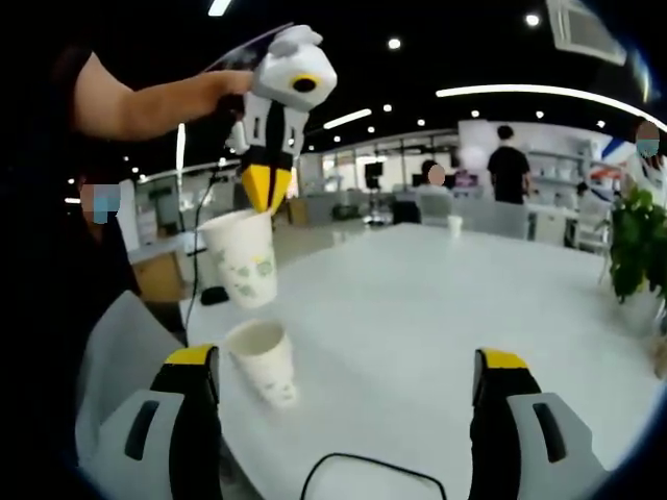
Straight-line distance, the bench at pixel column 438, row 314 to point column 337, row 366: 22.9 cm.
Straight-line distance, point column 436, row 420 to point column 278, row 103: 40.3 cm.
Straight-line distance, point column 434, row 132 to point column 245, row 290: 593.4 cm.
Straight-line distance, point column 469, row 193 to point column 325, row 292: 289.2 cm.
